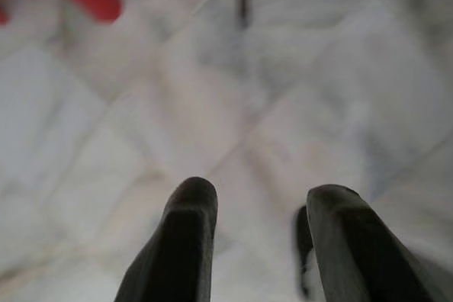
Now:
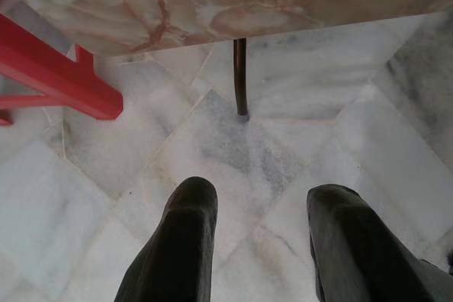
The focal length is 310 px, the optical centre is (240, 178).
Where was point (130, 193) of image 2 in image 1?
[125, 97]
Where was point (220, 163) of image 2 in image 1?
[217, 69]
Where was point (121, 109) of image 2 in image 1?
[120, 12]
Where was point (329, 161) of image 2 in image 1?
[327, 69]
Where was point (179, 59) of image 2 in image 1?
out of view
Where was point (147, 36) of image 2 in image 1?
out of view
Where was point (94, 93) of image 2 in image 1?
out of view
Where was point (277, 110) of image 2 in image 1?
[278, 17]
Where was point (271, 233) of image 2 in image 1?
[264, 140]
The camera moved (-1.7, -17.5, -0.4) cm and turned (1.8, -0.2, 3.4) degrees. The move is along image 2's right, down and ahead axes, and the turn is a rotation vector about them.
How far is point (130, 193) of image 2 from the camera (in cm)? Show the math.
Match in image 1: (125, 97)
Lens distortion: small
Corrected for the turn = (125, 97) rotated by (-1.8, 0.2, -3.4) degrees = (123, 114)
Disparity in y = 114 - 193 = -79 px
Pixels from centre = 114 - 178 = -64 px
Depth = (focal length · move down - pixels from centre · move ahead) / disparity = (310 · (-17.5) - (-64) · (-0.4)) / (-79) = (-5425 - 25.6) / (-79) = -5450.6 / (-79) = 69.0 cm
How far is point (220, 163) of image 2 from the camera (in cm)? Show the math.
Match in image 1: (217, 69)
Lens distortion: small
Corrected for the turn = (217, 69) rotated by (-1.8, 0.2, -3.4) degrees = (212, 81)
Disparity in y = 81 - 163 = -82 px
Pixels from centre = 81 - 178 = -97 px
Depth = (focal length · move down - pixels from centre · move ahead) / disparity = (310 · (-17.5) - (-97) · (-0.4)) / (-82) = (-5425 - 38.8) / (-82) = -5463.8 / (-82) = 66.6 cm
